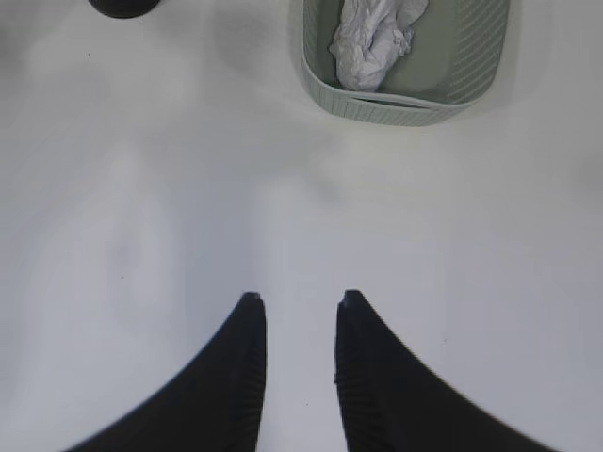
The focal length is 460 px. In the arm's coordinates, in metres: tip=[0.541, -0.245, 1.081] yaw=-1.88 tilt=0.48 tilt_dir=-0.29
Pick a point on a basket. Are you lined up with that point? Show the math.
Basket: pixel (450, 66)
Going straight down, the gripper lands at: (296, 255)
Offset right in the picture: about 0.143 m
Offset up in the picture: about 0.173 m
Picture right, in the arm's axes = (cos(yaw), sin(yaw)) = (cos(-1.88), sin(-1.88)) = (-0.304, -0.953)
Picture up, in the arm's axes = (-sin(yaw), cos(yaw)) = (0.953, -0.304)
Move = offset right * picture right + offset up * picture up = 0.143 * (-0.304, -0.953) + 0.173 * (0.953, -0.304) = (0.121, -0.189) m
Target = tip + move = (0.541, -0.245) + (0.121, -0.189) = (0.662, -0.434) m
Length of the move = sqrt(0.121^2 + (-0.189)^2) = 0.224 m
Lined up (within 0.02 m)? 0.224 >= 0.02, so no
